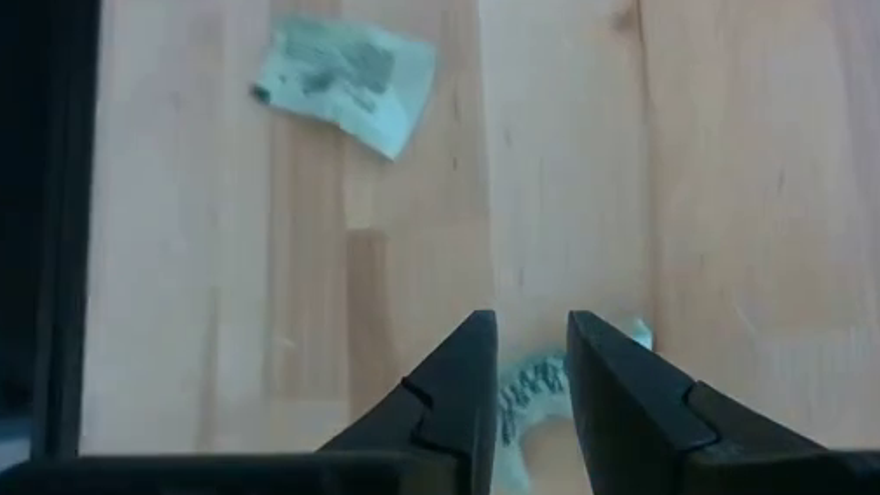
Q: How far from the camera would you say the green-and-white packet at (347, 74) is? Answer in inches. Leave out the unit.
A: 6.4
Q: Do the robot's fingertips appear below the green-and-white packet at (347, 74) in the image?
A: yes
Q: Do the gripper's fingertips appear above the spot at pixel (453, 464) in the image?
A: yes
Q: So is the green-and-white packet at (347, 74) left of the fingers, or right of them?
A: left
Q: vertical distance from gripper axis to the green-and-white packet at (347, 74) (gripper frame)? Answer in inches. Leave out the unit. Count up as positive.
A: 1.7
